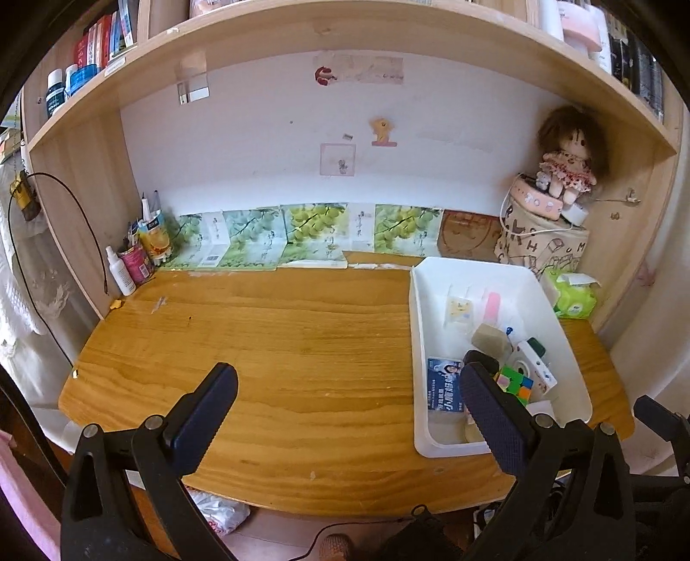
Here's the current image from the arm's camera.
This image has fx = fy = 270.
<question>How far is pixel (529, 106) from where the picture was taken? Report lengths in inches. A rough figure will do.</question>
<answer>around 14 in</answer>
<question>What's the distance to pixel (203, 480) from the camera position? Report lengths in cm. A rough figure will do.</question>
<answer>around 23 cm</answer>
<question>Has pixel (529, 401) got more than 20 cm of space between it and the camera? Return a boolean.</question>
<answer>true</answer>
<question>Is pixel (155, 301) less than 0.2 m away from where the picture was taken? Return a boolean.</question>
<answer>false</answer>
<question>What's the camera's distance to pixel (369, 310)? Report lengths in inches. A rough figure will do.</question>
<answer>around 18 in</answer>
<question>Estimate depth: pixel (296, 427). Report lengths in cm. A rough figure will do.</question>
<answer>around 31 cm</answer>
